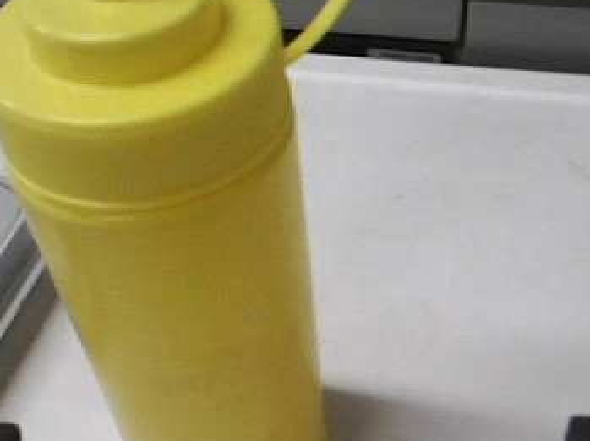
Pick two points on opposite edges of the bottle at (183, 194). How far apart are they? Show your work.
Physical span ≈ 5.7 cm
Opposite edges: (39, 243), (296, 157)
Span in the image = √((296 - 39)² + (243 - 157)²) = 271 px
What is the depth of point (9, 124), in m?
0.155
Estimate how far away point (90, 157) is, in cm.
15.2
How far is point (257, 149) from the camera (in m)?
0.165
